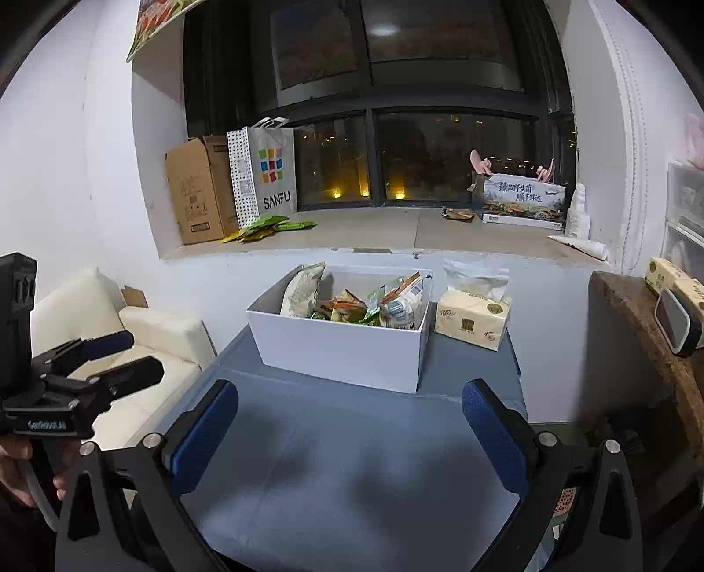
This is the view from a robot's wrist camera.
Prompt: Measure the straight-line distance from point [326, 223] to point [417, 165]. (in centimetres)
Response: About 45.4 centimetres.

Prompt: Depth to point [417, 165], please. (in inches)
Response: About 37.1 inches.

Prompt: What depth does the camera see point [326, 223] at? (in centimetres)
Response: About 85.1 centimetres.

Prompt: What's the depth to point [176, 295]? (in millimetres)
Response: About 889 millimetres.

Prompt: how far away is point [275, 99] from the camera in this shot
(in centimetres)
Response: About 106.9 centimetres.

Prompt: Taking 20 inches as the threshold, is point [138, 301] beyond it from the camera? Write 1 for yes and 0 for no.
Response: 1

